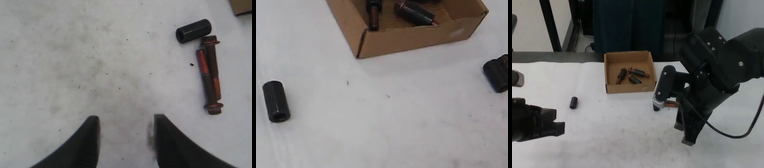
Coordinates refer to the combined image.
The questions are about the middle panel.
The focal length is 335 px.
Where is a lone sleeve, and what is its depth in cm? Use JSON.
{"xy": [275, 101], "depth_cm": 28.3}
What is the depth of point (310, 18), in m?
0.36
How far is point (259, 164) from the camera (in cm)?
26.6
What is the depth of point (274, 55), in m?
0.33
